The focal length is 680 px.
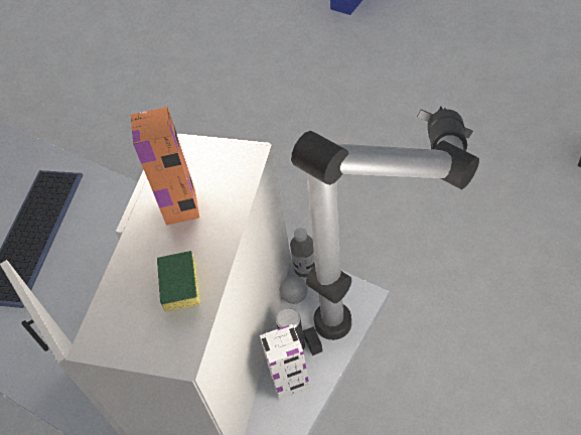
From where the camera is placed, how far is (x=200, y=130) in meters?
2.872

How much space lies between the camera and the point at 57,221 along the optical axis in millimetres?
1833

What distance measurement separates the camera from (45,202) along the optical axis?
6.145 ft

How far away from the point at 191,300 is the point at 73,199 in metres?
0.883

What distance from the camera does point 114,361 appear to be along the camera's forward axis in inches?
43.81

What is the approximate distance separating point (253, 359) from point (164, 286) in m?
0.362

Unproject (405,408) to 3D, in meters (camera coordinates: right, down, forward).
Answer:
(0.350, 0.581, 2.053)

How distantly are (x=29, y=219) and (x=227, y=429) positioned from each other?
2.932 ft

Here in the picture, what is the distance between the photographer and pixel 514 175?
2.561 m

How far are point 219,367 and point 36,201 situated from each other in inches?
36.97

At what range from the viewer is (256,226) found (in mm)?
1334

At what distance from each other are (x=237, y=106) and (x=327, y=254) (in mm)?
1747

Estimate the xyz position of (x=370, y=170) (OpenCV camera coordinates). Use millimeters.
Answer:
(135, -80, 1155)

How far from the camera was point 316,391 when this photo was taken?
148.1 centimetres

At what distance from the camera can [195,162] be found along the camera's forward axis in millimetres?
1367

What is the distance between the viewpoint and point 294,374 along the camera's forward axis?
1.407 meters

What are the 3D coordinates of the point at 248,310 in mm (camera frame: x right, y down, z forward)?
(-84, 185, 1349)

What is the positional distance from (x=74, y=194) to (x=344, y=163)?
40.76 inches
